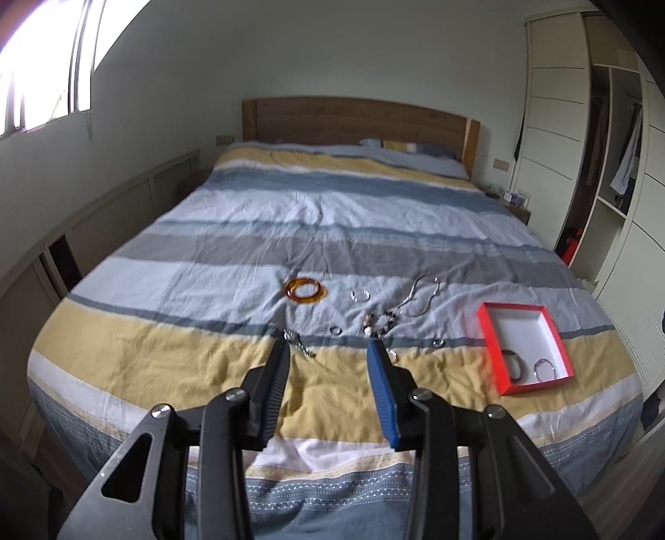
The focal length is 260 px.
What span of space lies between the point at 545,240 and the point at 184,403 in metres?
2.176

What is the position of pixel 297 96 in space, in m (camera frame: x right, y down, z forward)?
(-0.232, -1.359, 1.530)

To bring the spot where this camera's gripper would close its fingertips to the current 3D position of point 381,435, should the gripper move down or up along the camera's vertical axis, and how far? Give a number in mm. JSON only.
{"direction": "down", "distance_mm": 177}

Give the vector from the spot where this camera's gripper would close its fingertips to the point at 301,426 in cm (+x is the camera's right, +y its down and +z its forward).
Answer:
(-3.6, 16.7, 17.7)

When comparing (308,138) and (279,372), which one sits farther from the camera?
(308,138)

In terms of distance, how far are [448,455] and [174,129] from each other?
84.31 inches

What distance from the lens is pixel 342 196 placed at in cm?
101.4

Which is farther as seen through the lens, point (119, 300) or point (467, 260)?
point (467, 260)

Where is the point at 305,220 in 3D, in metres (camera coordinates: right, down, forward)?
(-0.076, -0.192, 0.812)

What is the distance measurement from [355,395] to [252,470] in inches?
7.22

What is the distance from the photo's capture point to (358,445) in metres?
0.286

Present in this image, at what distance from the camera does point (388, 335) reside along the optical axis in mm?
446

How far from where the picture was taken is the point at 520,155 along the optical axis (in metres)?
1.576

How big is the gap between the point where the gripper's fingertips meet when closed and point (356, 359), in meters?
0.297

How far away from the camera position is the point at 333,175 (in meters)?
1.281

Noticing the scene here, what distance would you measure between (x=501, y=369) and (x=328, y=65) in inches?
81.02

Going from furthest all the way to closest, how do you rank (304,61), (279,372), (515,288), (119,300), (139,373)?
(304,61)
(515,288)
(119,300)
(139,373)
(279,372)

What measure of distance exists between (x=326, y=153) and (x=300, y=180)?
428 millimetres

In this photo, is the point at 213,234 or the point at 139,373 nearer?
the point at 139,373

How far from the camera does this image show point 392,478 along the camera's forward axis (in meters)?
0.226

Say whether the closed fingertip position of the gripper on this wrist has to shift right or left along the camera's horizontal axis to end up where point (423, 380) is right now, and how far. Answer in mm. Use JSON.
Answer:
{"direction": "right", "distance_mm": 154}

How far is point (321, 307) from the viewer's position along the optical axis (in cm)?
50.0

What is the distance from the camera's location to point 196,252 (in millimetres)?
625

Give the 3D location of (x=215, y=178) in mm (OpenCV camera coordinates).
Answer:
(-615, -548, 1208)

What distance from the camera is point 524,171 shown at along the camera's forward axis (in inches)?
61.44

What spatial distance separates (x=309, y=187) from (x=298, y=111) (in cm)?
96.8

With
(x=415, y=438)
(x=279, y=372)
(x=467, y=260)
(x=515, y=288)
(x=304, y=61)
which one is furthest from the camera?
(x=304, y=61)
